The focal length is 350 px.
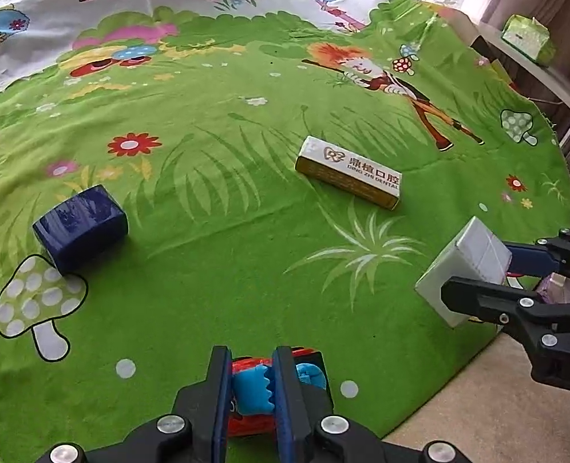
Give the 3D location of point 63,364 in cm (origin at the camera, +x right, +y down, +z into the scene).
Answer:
(-10.6, 6.3, 13.7)

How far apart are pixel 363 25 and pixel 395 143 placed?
342mm

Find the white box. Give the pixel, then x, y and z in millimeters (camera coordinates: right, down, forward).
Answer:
(463, 268), at (91, 17, 162)

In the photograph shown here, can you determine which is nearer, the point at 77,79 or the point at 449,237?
the point at 449,237

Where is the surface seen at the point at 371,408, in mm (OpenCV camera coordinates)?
(47, 89, 162)

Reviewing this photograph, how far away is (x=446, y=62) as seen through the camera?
0.465 metres

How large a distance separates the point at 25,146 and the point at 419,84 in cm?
48.5

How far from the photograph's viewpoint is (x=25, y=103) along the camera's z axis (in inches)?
10.54

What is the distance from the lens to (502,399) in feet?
0.573

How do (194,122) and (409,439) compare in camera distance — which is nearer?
(409,439)

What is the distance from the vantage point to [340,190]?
0.259 meters

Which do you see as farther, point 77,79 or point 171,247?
point 77,79

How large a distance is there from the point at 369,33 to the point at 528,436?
0.583m

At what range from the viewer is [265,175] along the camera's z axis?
0.827 ft

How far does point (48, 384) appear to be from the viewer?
0.128 metres

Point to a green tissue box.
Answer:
(527, 37)

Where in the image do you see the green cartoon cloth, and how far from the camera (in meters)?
(231, 240), 0.209 meters

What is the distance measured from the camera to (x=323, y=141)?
265 mm

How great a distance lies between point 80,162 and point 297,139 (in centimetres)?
17.4

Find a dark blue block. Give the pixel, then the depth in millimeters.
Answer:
[80, 228], 164 millimeters

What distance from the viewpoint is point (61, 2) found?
1.168 ft

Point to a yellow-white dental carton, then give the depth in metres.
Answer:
(349, 170), 0.250 metres
